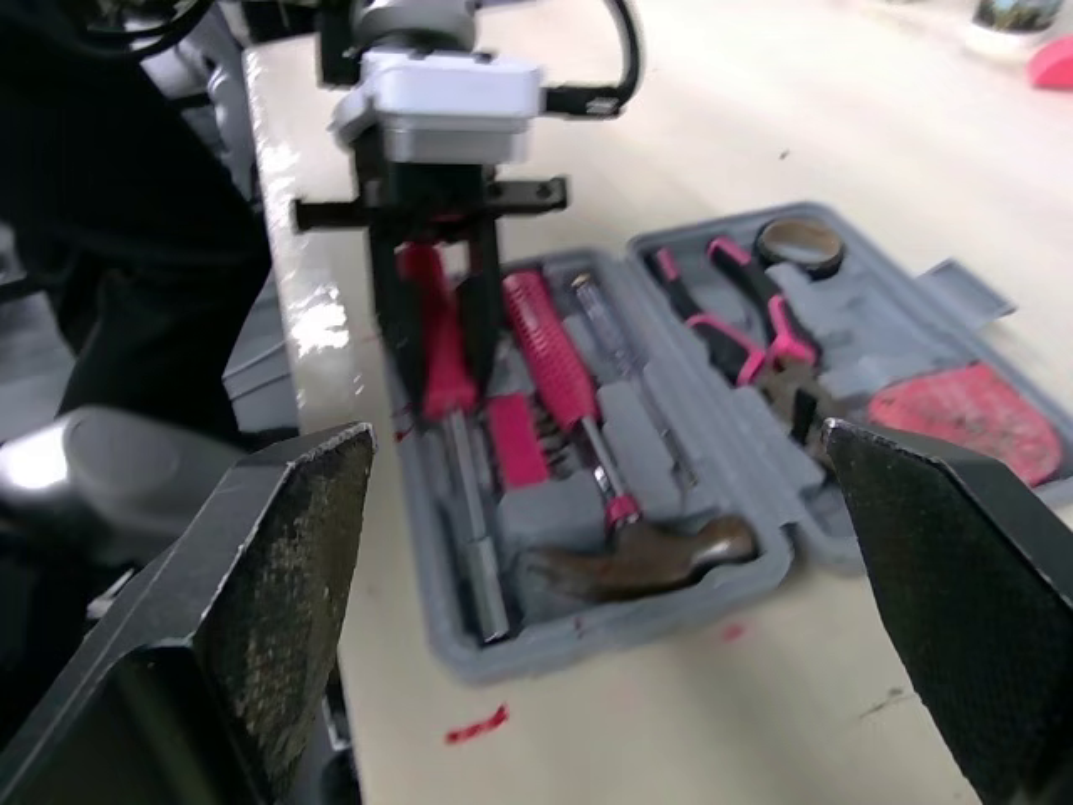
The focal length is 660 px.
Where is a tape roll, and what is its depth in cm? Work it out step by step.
Pixel: (797, 249)
Edges: (758, 231), (844, 258)
Span in the image = sqrt((844 - 758)^2 + (258 - 231)^2) = 90 px
Real span ≈ 4.4 cm
Depth = focal length * real span / span in the image = 660 * 4.4 / 90 = 32.3 cm
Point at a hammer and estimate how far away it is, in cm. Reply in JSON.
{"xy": [554, 378], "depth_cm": 27.6}
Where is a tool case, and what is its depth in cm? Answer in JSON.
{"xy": [663, 624], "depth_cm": 20.0}
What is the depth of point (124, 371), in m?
0.817
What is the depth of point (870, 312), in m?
0.308
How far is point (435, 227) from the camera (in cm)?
24.6
